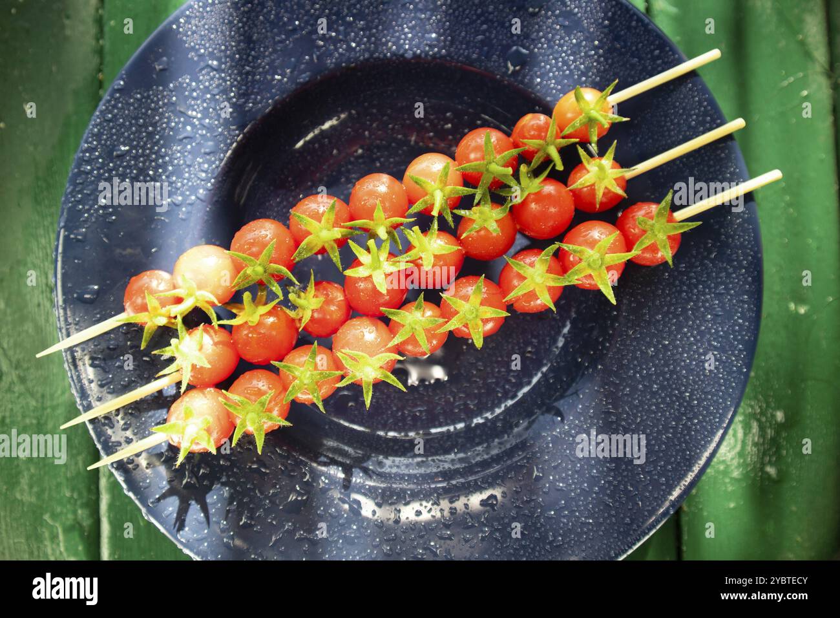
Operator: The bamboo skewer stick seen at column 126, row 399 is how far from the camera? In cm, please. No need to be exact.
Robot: 33 cm.
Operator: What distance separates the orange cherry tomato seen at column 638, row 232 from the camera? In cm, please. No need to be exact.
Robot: 33 cm.
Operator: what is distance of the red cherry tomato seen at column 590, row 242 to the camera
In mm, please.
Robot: 330 mm.
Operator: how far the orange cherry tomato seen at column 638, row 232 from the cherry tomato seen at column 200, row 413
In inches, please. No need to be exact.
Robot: 7 in.
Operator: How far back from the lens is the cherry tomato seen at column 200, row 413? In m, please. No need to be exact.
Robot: 0.32 m.
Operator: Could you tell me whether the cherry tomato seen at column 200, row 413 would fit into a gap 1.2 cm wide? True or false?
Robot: False.
